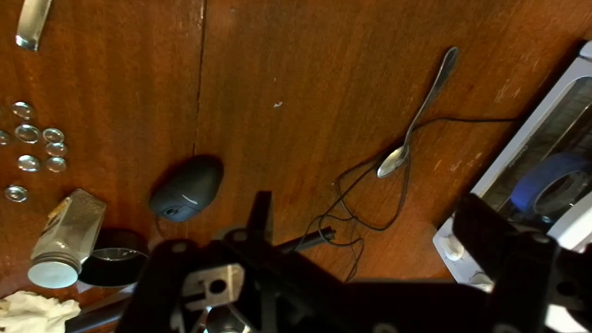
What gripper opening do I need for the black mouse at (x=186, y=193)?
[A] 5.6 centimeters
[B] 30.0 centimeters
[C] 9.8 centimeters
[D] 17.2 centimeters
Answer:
A
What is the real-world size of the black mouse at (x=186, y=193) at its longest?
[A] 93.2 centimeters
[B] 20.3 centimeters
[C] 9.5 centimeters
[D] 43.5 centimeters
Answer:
C
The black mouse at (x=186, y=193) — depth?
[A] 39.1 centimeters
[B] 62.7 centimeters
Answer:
A
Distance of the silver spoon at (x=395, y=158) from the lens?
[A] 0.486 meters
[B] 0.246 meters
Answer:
A
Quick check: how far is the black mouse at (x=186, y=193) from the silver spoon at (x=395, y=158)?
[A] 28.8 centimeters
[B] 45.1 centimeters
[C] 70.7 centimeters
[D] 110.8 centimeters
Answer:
A
